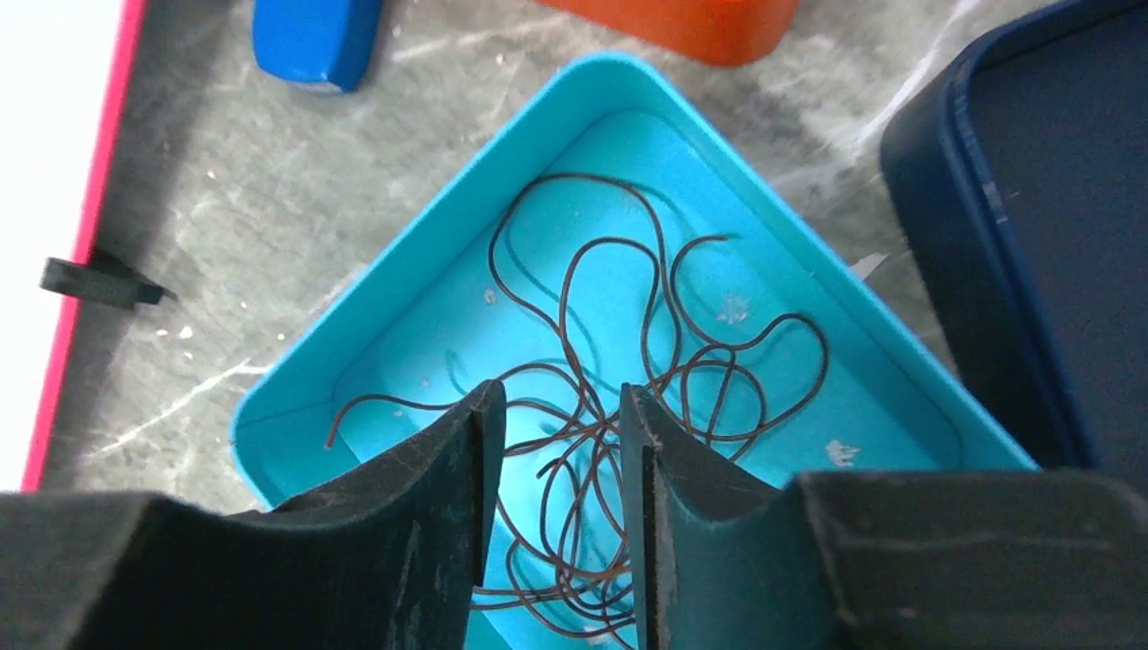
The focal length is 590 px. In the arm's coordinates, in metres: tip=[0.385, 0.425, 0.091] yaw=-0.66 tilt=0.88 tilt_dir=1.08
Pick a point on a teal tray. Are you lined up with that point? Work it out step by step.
Teal tray: pixel (420, 332)
Going straight down, the gripper lands at: (609, 370)
Gap right in the picture ≈ -0.077 m
Gap up in the picture ≈ 0.014 m
Picture right, in the arm's axes = (cos(yaw), sin(yaw)) = (cos(-0.66), sin(-0.66)) = (0.790, -0.613)
Picture up, in the arm's axes = (-sin(yaw), cos(yaw)) = (0.613, 0.790)
Move = gap right × picture right + gap up × picture up = -0.077 × (0.790, -0.613) + 0.014 × (0.613, 0.790) = (-0.052, 0.058) m
New position = tip + move = (0.385, 0.425) + (-0.052, 0.058) = (0.333, 0.483) m
Length of the move = √((-0.052)² + 0.058²) = 0.078 m
Lined up (within 0.02 m)? 0.078 ≥ 0.02, so no
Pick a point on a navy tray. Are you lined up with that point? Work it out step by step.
Navy tray: pixel (1014, 148)
Going straight down, the gripper lands at: (609, 370)
Gap right in the picture ≈ 0.137 m
Gap up in the picture ≈ 0.077 m
Picture right, in the arm's axes = (cos(yaw), sin(yaw)) = (cos(-0.66), sin(-0.66)) = (0.790, -0.613)
Picture up, in the arm's axes = (-sin(yaw), cos(yaw)) = (0.613, 0.790)
Move = gap right × picture right + gap up × picture up = 0.137 × (0.790, -0.613) + 0.077 × (0.613, 0.790) = (0.155, -0.023) m
New position = tip + move = (0.385, 0.425) + (0.155, -0.023) = (0.540, 0.402) m
Length of the move = √(0.155² + (-0.023)²) = 0.157 m
Lined up (within 0.02 m)? 0.157 ≥ 0.02, so no
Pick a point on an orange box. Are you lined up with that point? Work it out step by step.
Orange box: pixel (723, 33)
Going straight down, the gripper lands at: (609, 370)
Gap right in the picture ≈ 0.042 m
Gap up in the picture ≈ 0.110 m
Picture right, in the arm's axes = (cos(yaw), sin(yaw)) = (cos(-0.66), sin(-0.66)) = (0.790, -0.613)
Picture up, in the arm's axes = (-sin(yaw), cos(yaw)) = (0.613, 0.790)
Move = gap right × picture right + gap up × picture up = 0.042 × (0.790, -0.613) + 0.110 × (0.613, 0.790) = (0.101, 0.061) m
New position = tip + move = (0.385, 0.425) + (0.101, 0.061) = (0.486, 0.486) m
Length of the move = √(0.101² + 0.061²) = 0.118 m
Lined up (within 0.02 m)? 0.118 ≥ 0.02, so no
